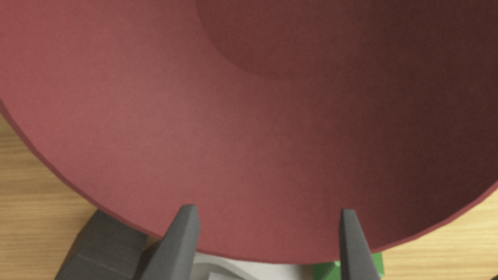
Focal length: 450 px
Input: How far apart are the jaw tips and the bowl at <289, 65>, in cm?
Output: Looks like 9.5 cm.
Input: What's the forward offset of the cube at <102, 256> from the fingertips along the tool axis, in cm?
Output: Estimated 6.2 cm.
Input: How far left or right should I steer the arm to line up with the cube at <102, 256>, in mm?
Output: Estimate: 108 mm to the left.
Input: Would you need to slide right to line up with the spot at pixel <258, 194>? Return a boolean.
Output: false
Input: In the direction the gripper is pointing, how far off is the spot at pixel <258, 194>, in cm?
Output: Approximately 5.6 cm.
